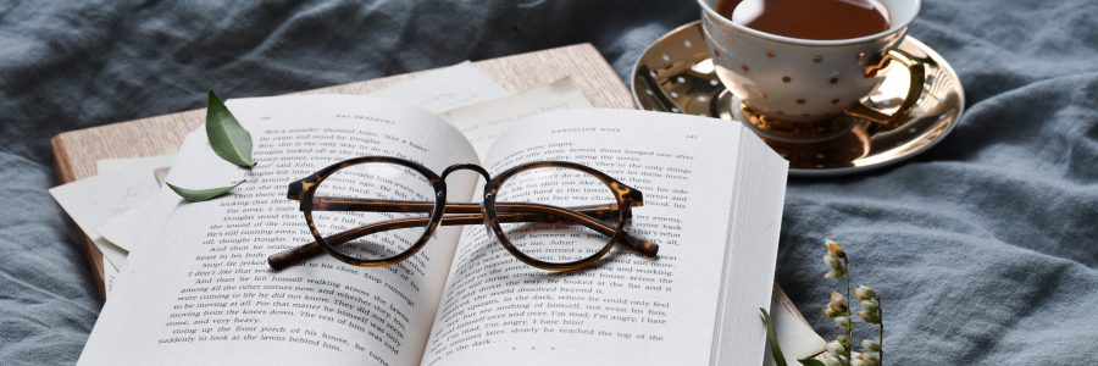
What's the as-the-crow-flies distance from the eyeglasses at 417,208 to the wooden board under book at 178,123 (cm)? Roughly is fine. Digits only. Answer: 18
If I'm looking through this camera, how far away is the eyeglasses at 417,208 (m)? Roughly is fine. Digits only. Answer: 0.66
